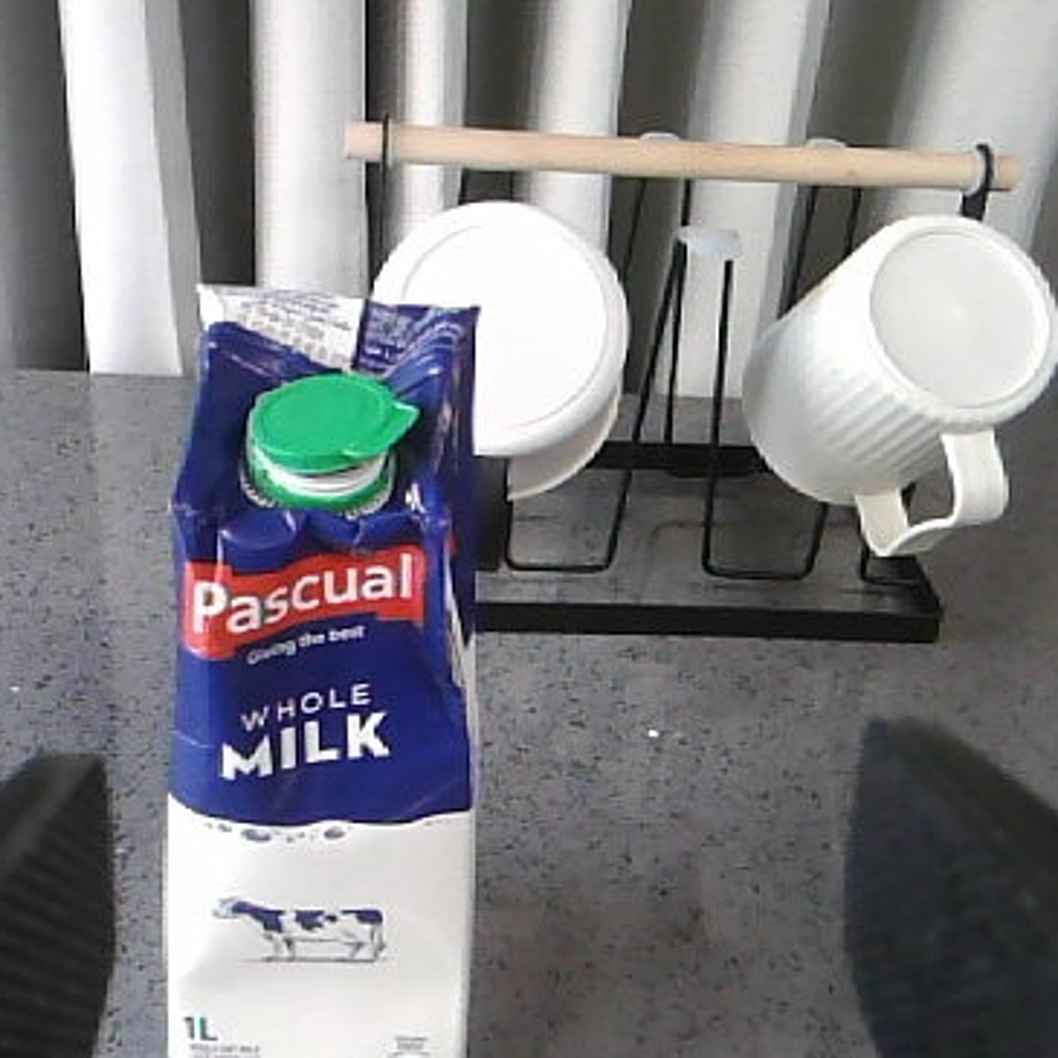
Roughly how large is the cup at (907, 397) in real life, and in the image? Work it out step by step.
Physical size ~ 11.4 cm
Endpoints: (811, 494), (1036, 269)
Size in the image = sqrt((1036 - 811)**2 + (494 - 269)**2) = 318 px
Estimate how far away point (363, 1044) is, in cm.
35.3
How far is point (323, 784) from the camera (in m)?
0.30
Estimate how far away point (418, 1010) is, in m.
0.35
